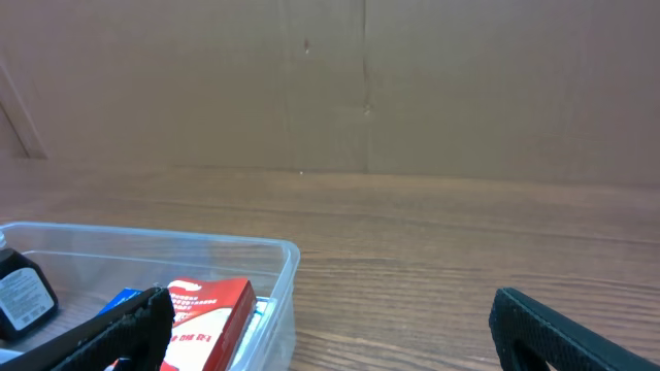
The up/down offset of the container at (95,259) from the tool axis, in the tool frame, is 14 centimeters down.
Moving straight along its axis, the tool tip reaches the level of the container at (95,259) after 21 centimeters.
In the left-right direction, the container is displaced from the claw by 24 centimeters left.
